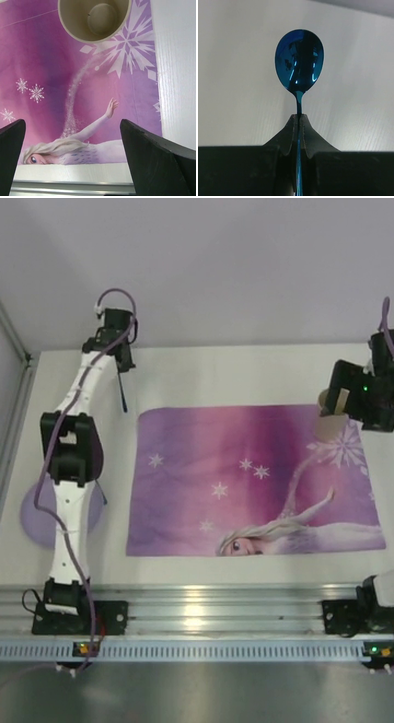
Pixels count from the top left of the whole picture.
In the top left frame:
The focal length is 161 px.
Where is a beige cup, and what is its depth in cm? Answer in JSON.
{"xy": [93, 18], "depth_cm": 30.5}
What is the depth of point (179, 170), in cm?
6.7
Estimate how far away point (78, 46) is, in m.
0.328
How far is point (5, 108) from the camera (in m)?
0.418
